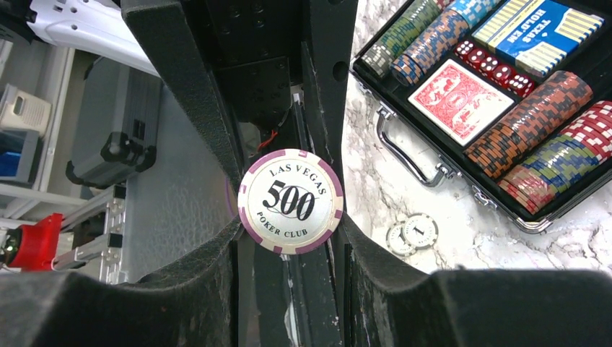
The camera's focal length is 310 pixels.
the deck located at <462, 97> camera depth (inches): 13.4
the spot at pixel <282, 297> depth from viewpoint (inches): 16.7
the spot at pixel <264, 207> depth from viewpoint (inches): 4.7
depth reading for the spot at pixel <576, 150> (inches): 10.0
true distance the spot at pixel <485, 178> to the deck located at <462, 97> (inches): 4.0
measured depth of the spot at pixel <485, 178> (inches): 11.5
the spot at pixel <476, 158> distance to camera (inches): 11.6
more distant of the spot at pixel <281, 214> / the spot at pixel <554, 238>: spot at pixel <554, 238>
